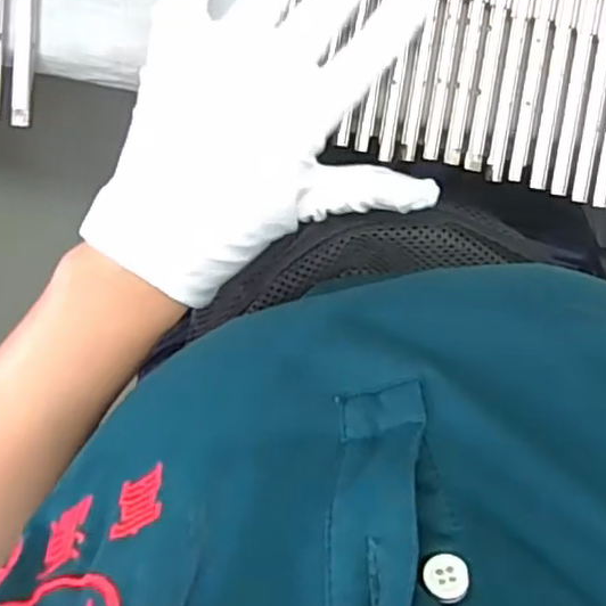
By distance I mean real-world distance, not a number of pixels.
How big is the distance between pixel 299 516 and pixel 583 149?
0.664ft

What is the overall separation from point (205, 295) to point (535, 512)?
162 millimetres

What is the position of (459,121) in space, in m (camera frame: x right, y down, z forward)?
(0.070, -0.081, 0.308)

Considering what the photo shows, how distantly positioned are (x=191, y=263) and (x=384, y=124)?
0.101 m

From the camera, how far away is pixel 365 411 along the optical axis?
0.722 feet

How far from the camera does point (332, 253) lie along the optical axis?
0.381 metres

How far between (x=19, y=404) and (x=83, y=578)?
4.36 inches

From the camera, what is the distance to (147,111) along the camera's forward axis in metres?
0.297

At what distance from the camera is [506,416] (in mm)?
206

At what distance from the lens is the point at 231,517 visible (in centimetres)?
20.4

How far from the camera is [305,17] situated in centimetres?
28.6

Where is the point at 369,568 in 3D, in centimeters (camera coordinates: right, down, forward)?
(1.7, 6.0, 18.5)

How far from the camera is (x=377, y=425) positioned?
0.217m

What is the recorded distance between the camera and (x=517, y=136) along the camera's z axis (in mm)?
308

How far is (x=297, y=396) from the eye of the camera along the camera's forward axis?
0.739 ft

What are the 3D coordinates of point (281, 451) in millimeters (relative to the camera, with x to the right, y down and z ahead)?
(-4, 39, 215)
